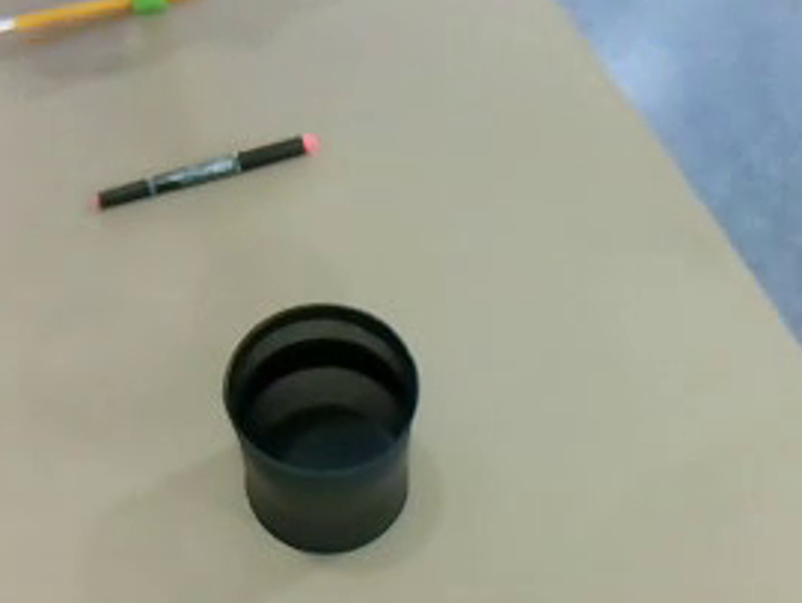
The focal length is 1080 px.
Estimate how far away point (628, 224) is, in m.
0.632
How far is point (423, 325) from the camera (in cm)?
58.9
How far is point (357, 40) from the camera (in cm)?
69.1
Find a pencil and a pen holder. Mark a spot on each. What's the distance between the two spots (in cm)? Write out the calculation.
Pencil: at (78, 13), depth ≈ 68.0 cm
Pen holder: at (322, 378), depth ≈ 51.7 cm
Difference in the image plane ≈ 31.5 cm
Depth difference = 68.0 - 51.7 = 16.3 cm
Total distance = sqrt(difference in the image plane^2 + depth difference^2) = sqrt(31.5^2 + 16.3^2) = 35.5 cm
